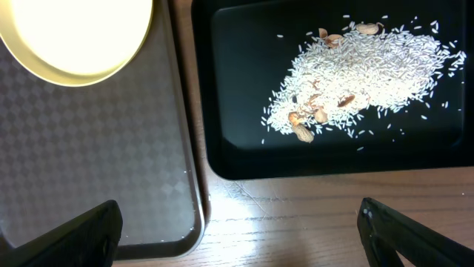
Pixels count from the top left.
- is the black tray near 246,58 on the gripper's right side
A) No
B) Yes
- B) Yes
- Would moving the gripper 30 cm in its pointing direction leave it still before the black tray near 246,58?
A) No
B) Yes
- A) No
